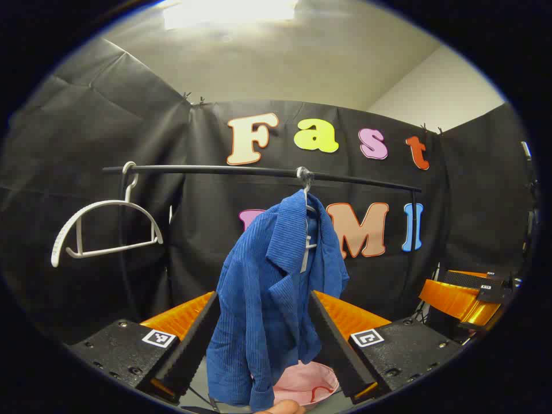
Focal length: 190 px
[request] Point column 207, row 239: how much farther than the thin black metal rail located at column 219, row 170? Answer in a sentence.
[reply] Point column 207, row 239 sits 16.6 inches further back.
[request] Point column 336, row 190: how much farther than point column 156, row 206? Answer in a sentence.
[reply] Point column 336, row 190 sits 6.2 inches further back.
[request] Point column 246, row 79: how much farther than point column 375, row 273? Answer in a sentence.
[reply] Point column 246, row 79 sits 20.7 inches further back.
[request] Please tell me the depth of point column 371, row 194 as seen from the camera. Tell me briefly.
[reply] Somewhere near 30.8 inches.
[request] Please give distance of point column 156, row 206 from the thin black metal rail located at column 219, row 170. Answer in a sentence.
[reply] The distance is about 19.1 inches.
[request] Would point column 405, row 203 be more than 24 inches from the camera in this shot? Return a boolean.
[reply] true
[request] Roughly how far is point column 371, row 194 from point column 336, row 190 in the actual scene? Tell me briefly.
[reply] About 7.4 inches.
